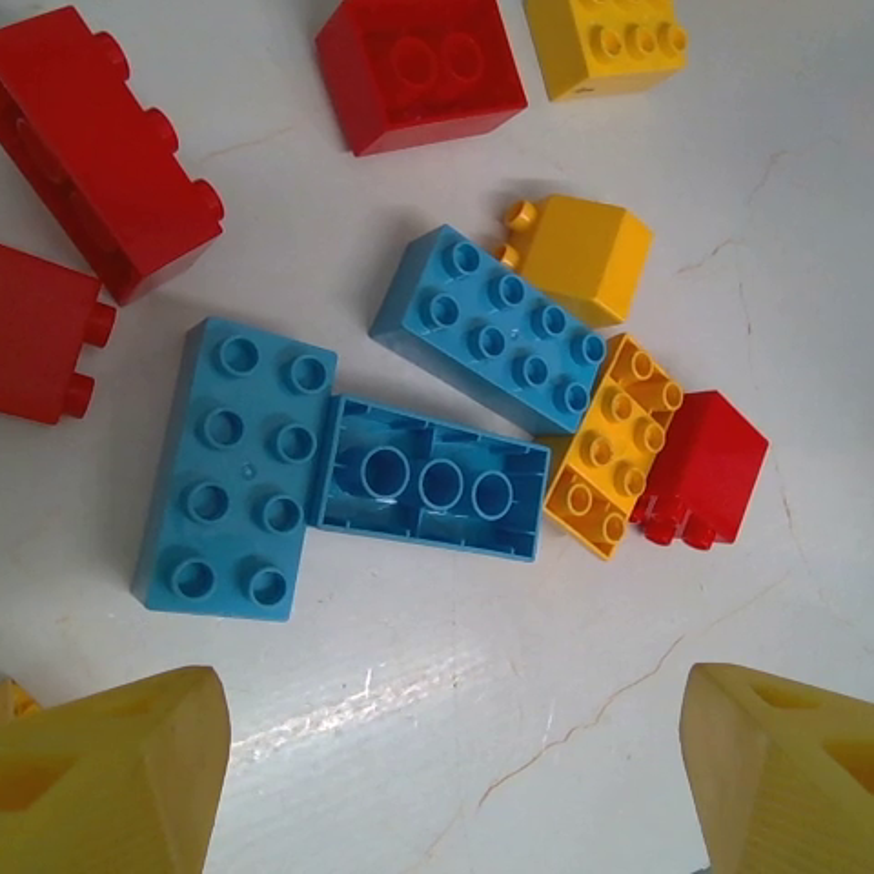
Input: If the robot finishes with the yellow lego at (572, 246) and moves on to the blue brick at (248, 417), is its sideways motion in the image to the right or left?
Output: Left.
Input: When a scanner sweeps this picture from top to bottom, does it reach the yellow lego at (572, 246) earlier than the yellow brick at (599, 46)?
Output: No.
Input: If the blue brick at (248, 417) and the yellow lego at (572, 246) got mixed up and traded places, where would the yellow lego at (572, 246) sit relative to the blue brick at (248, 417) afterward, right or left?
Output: Left.
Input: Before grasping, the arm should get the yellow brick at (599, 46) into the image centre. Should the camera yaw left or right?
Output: Right.
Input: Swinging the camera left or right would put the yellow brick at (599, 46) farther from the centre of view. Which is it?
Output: Left.
